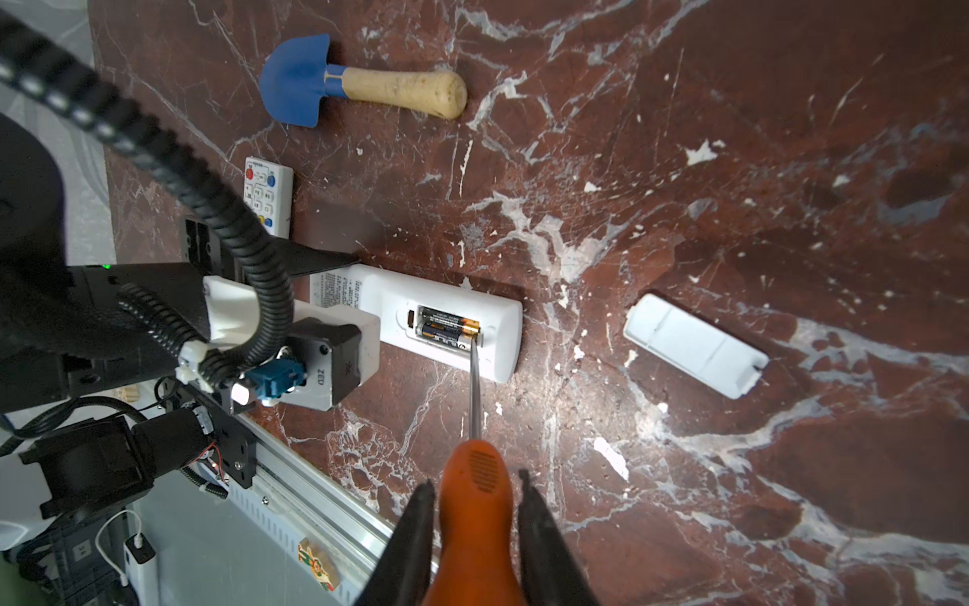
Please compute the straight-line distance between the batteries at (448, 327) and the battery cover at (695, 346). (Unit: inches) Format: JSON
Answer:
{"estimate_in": 5.3}
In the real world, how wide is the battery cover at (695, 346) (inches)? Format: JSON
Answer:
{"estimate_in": 1.0}
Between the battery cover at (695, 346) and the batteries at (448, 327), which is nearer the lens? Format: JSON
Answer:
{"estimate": "battery cover"}
